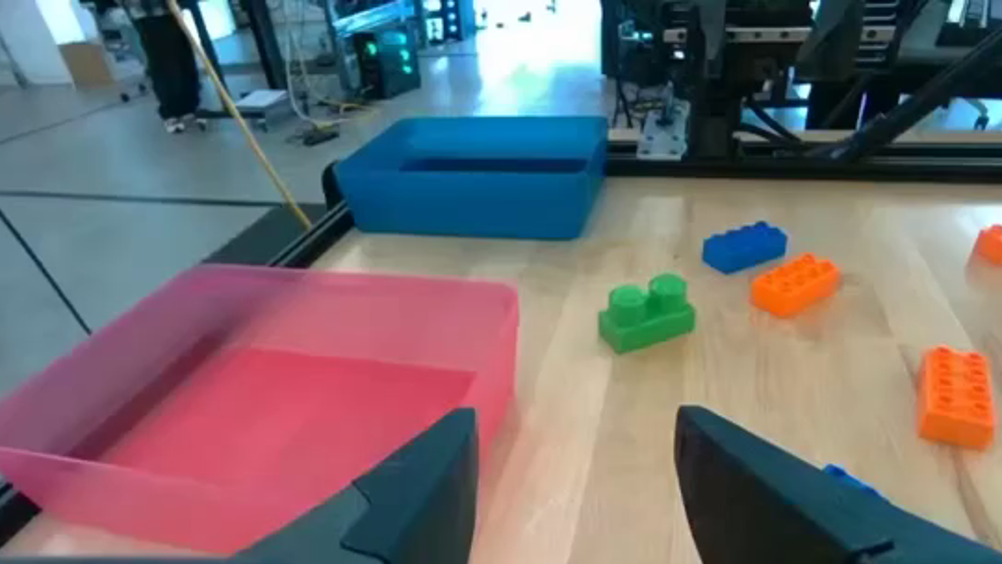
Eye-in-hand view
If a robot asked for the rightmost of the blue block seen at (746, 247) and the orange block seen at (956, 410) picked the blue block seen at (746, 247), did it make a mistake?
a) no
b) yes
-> b) yes
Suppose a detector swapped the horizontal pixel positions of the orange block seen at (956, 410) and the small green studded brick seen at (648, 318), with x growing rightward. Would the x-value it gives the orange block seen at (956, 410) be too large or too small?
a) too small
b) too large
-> a) too small
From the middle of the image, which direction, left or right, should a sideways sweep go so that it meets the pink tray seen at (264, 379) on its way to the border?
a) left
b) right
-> a) left
